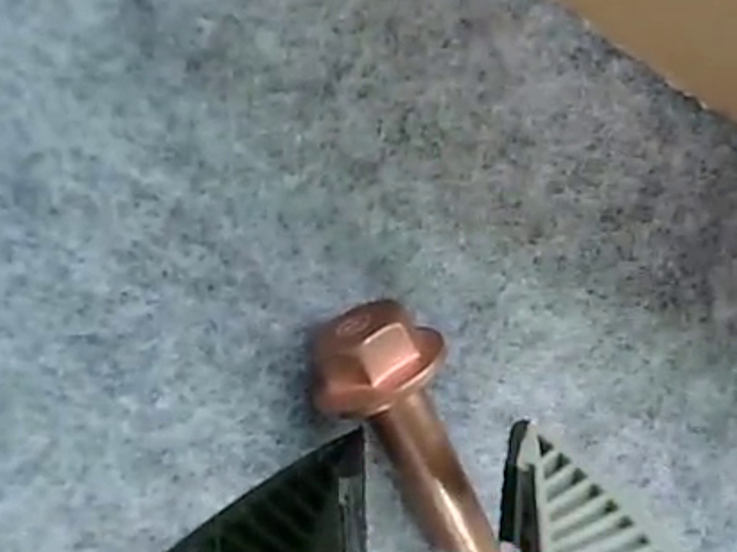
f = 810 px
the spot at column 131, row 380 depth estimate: 10.8 cm
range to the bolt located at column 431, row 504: 11.6 cm
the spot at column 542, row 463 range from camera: 10.9 cm
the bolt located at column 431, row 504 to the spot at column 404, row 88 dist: 6.0 cm
